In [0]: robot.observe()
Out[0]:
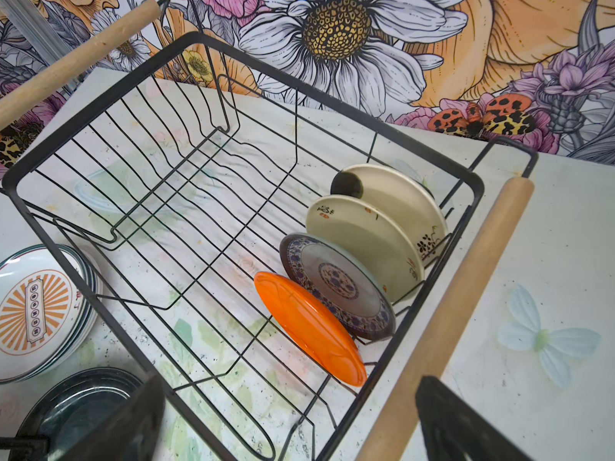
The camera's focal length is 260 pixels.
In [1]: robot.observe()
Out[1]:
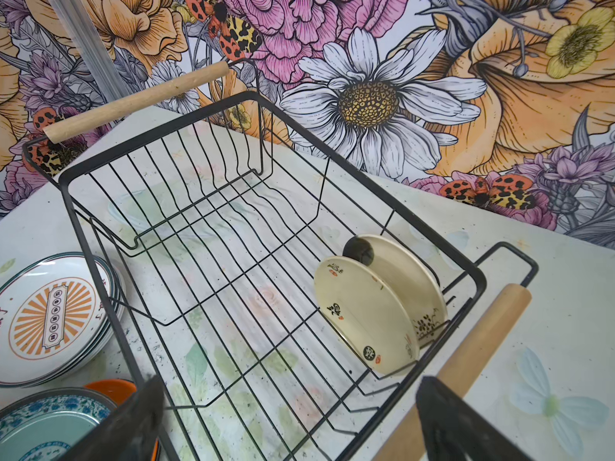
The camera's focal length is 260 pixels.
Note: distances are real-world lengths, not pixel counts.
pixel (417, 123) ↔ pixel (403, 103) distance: 4.2 cm
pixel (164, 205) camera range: 49.2 cm
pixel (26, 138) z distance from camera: 52.3 cm
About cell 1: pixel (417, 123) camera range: 46.6 cm
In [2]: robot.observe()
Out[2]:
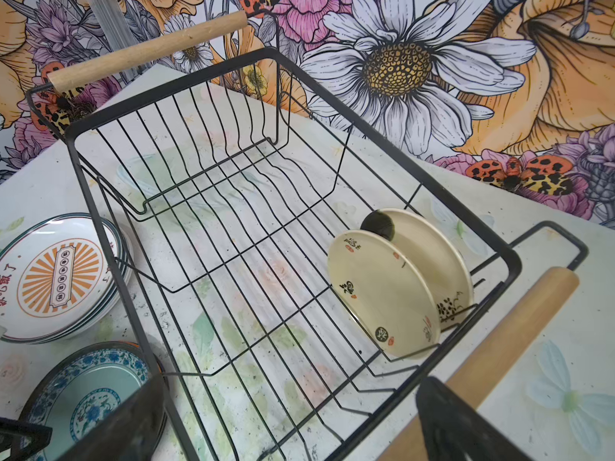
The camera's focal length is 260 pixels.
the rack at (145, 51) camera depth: 31.5 cm
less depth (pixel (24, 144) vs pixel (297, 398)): Pixel (297, 398)
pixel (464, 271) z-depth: 24.7 cm
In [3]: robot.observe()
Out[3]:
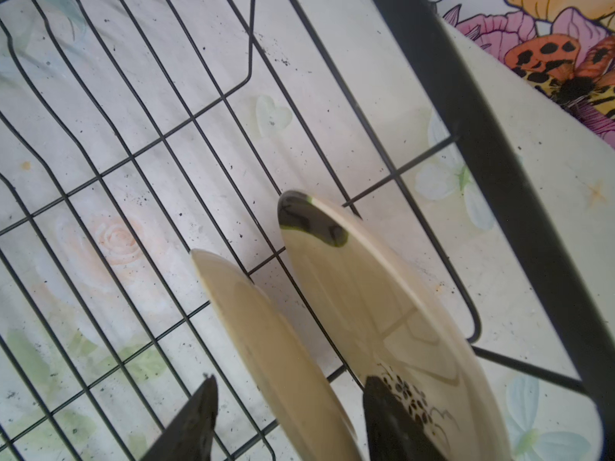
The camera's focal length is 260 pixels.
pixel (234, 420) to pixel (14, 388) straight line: 16.6 cm
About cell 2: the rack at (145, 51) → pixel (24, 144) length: 44.7 cm
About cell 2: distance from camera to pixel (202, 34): 34.0 cm
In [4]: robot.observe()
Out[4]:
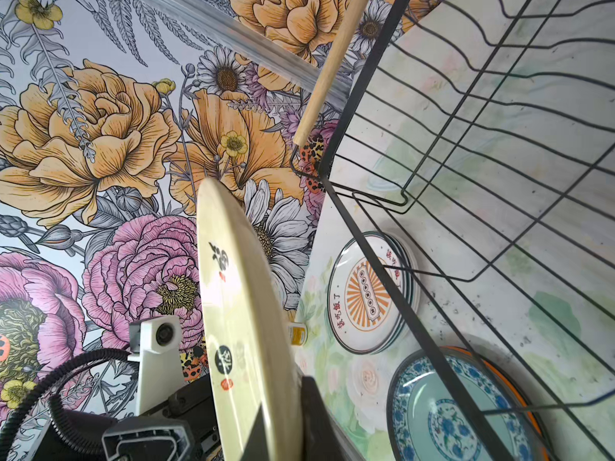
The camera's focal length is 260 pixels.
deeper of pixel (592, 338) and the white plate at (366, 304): The white plate at (366, 304)
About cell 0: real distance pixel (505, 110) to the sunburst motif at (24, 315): 77.5 cm
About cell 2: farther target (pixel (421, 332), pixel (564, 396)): Pixel (564, 396)
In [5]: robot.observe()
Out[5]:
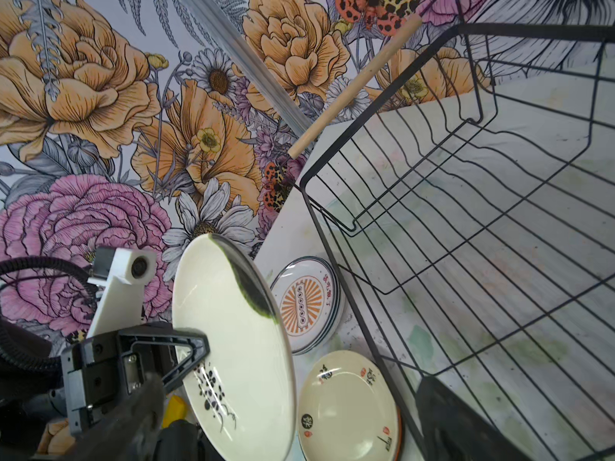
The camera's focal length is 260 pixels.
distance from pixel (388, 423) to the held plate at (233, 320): 26.8 cm
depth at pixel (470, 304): 34.4 cm
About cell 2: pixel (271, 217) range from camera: 43.3 cm
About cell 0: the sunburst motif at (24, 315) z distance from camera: 33.4 cm
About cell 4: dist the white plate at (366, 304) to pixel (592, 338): 23.4 cm
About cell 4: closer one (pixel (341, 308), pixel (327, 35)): Pixel (341, 308)
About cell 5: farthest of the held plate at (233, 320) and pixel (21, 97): Pixel (21, 97)
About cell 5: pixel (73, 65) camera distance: 49.6 cm
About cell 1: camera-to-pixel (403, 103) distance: 45.2 cm
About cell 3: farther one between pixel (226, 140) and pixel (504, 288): Pixel (504, 288)
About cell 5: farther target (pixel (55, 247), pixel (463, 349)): Pixel (55, 247)
